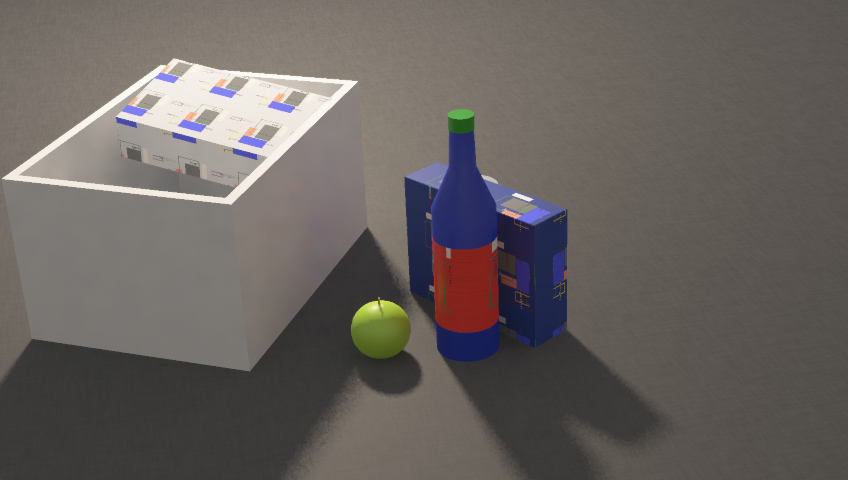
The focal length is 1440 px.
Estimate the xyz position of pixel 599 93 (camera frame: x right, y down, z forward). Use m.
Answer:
(0.302, -0.252, 2.477)

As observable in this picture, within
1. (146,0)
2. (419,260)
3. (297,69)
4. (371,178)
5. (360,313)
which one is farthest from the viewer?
(146,0)

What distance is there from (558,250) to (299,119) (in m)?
0.39

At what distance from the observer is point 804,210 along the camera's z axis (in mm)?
2038

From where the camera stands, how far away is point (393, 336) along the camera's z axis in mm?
1691

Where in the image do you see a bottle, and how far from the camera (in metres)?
(465, 252), 1.646 metres

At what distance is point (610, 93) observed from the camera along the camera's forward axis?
247.5 centimetres

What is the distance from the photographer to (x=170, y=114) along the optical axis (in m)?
1.85

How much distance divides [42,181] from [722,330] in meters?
0.83

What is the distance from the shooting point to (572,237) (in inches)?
78.43

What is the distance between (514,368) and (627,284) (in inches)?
9.88

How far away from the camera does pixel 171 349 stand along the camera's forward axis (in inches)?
68.38

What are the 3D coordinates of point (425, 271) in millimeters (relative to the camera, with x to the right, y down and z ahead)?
(2, 40, 1833)

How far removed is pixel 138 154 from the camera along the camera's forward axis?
1868mm

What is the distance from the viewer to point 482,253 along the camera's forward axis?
1.65 meters

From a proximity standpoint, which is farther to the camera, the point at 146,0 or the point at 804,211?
the point at 146,0

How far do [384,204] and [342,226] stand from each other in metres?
0.17

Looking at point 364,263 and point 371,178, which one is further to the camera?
point 371,178
